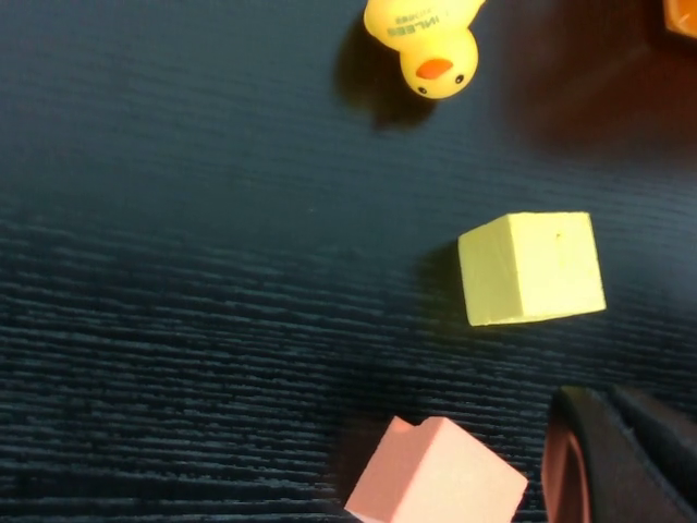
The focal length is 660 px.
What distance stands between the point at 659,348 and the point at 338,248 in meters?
0.159

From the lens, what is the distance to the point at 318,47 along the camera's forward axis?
26.6 centimetres

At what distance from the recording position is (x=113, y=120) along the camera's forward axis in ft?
0.748

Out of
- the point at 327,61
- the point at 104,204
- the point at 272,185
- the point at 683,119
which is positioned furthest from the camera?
the point at 683,119

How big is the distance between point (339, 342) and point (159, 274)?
6.8cm

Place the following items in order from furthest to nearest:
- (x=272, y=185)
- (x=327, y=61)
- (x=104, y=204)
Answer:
(x=327, y=61)
(x=272, y=185)
(x=104, y=204)

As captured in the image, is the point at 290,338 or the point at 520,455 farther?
the point at 520,455

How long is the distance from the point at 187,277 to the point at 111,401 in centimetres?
4.7

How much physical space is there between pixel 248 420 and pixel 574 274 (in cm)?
12.7

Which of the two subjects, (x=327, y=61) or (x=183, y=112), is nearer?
(x=183, y=112)

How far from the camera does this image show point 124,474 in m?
0.205

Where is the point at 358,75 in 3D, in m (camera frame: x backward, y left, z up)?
(-0.271, -0.006, 0.080)

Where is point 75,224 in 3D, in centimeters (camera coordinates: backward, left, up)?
(-21.5, 8.8, 1.5)

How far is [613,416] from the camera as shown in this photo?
0.097 meters

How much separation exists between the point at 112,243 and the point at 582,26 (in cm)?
24.8

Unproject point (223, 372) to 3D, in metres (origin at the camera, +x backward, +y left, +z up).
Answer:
(-0.223, 0.041, -0.034)

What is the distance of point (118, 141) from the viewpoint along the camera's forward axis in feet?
0.745

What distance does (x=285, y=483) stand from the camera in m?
0.222

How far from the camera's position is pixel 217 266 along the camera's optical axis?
230 millimetres

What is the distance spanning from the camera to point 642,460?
8.6 centimetres

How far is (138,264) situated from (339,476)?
0.329ft

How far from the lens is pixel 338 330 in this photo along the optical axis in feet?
0.793
